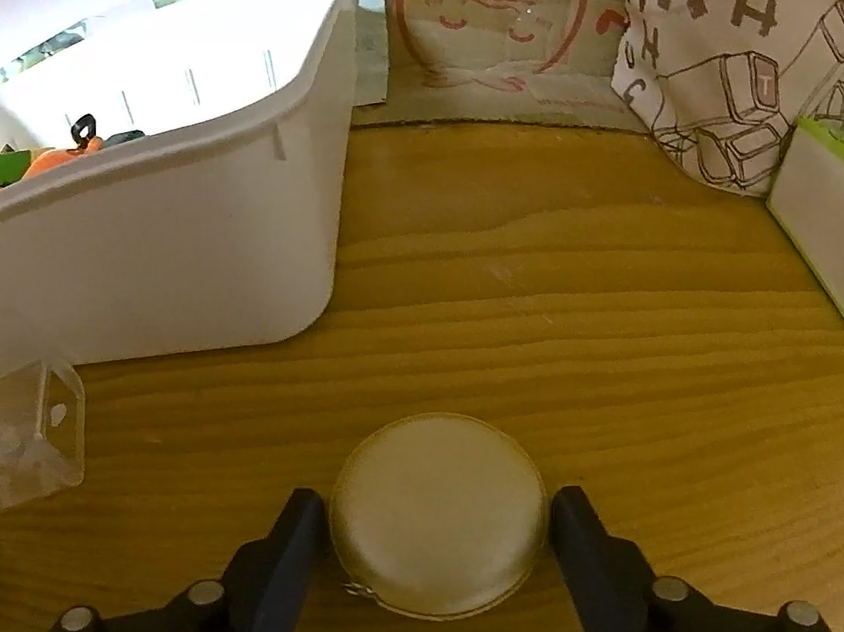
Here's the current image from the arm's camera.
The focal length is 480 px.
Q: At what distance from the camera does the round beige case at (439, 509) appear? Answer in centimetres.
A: About 10.9 centimetres
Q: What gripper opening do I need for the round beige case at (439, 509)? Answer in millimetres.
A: About 53 millimetres
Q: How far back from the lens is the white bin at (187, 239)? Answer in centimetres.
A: About 10.4 centimetres
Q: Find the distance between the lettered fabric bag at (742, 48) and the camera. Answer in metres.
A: About 0.149 metres
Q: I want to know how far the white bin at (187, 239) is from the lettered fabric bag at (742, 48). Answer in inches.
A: About 9.5 inches
